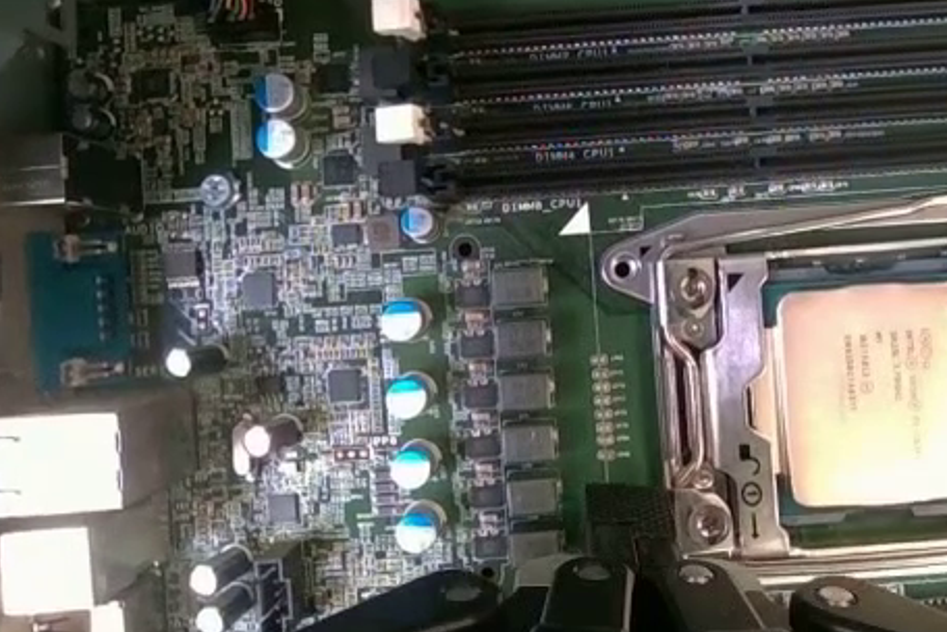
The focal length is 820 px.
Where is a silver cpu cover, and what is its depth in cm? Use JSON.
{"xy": [860, 354], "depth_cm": 15.7}
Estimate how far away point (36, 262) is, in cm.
15.3
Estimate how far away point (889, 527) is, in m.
0.160
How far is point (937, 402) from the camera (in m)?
0.157
